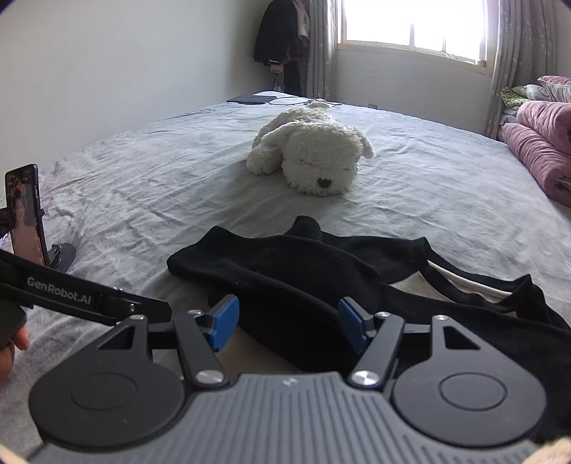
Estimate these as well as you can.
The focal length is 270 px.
how far is it the stand at 62,257 to the white plush dog at 311,154
Answer in centimetres. A rough figure will do. Return JSON.
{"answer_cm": 40}
I'm trying to figure out if pixel 178,333 or pixel 275,423 is closer to the camera. Which? Return JSON.
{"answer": "pixel 275,423"}
Estimate the camera's range to the white plush dog at 311,154. Answer in centimetres. A rough figure will do. Return JSON.
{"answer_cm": 38}
Let me know how far beyond the stand at 62,257 pixel 159,32 sits along the viewing direction. Answer in centimetres. A rough figure will do. Return JSON.
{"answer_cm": 100}
Determine the distance from pixel 178,333 to pixel 159,32. Answer in centimetres. A rough figure will do. Return JSON.
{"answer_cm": 208}
Let me know the depth of pixel 89,150. Answer in centimetres. A rough figure will do. Return JSON.
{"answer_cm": 72}
Of pixel 233,311 and pixel 447,329, which lies nearer to the camera? Return JSON.
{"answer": "pixel 447,329"}
